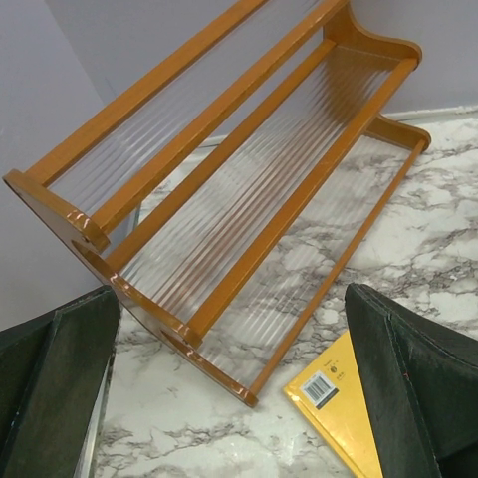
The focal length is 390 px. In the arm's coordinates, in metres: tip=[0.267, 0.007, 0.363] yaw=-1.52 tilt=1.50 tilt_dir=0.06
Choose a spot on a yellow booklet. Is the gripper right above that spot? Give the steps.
Yellow booklet: at (325, 392)
Where the gripper would land: (292, 445)
Gap right in the picture ≈ 0.042 m
Gap up in the picture ≈ 0.050 m
Picture right, in the arm's axes = (cos(yaw), sin(yaw)) = (cos(-1.52), sin(-1.52)) = (0.051, -0.999)
Picture up, in the arm's axes = (-sin(yaw), cos(yaw)) = (0.999, 0.051)
Move = gap right × picture right + gap up × picture up = 0.042 × (0.051, -0.999) + 0.050 × (0.999, 0.051) = (0.052, -0.039) m
New position = tip + move = (0.267, 0.007) + (0.052, -0.039) = (0.319, -0.032) m
Distance to move = √(0.052² + (-0.039)²) = 0.065 m
Lined up (within 0.02 m)? 0.065 ≥ 0.02, so no
